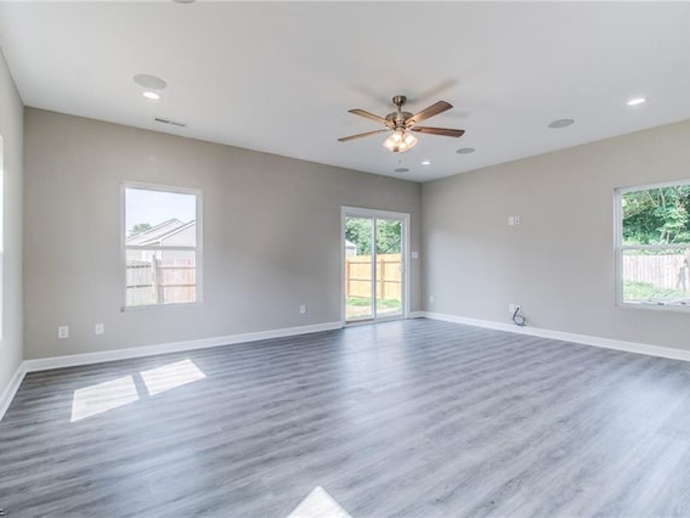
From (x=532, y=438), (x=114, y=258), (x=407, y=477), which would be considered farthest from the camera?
(x=114, y=258)

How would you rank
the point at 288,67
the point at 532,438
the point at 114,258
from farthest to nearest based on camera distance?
the point at 114,258 → the point at 288,67 → the point at 532,438

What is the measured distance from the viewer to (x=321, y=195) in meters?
6.28

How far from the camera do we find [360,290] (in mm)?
6877

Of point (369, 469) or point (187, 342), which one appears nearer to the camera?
point (369, 469)

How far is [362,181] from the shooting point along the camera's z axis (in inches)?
268

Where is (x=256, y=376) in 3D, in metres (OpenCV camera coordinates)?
(-0.91, 1.21, 3.79)

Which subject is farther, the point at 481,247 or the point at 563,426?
the point at 481,247

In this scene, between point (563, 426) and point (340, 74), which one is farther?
point (340, 74)

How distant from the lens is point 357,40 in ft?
9.13

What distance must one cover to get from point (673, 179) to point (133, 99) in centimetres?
629

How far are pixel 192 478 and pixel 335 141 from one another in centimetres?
428

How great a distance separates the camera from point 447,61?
3.06 meters

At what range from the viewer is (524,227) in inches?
234

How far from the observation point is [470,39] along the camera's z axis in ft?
9.05

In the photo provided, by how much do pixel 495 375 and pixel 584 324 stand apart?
7.73 feet

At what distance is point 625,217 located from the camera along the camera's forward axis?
4946mm

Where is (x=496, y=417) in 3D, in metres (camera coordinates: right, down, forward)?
(1.16, 1.21, 2.79)

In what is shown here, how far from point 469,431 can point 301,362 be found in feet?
7.20

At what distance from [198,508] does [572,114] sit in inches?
196

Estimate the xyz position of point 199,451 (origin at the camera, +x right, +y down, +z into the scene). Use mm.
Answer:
(-914, 1212, 2310)

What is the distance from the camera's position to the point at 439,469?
2.10 metres

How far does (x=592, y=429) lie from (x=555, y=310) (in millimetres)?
3320
